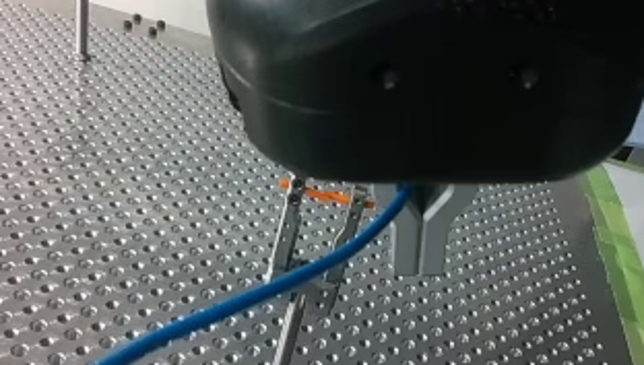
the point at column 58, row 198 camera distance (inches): 18.7
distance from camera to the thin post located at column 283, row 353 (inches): 11.6
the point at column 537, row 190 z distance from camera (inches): 26.1
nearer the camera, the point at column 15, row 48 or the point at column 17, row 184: point at column 17, row 184
